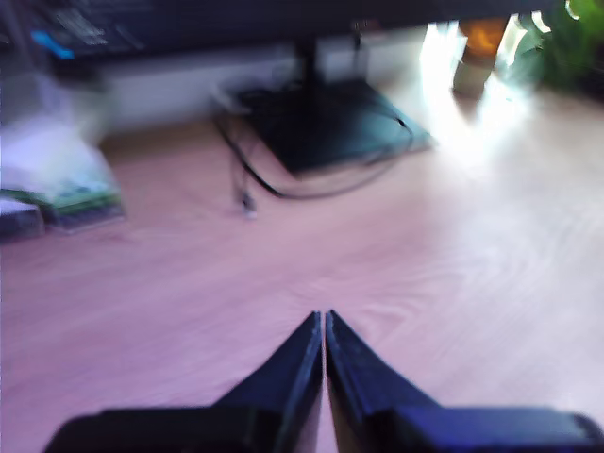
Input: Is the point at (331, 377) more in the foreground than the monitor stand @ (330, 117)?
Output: Yes.
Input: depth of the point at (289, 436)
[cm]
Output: 7.8 cm.
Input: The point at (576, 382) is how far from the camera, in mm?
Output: 280 mm.
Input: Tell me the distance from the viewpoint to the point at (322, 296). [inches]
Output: 12.5 in.
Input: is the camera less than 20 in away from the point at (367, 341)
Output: Yes.
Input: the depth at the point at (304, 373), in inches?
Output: 3.7 in.
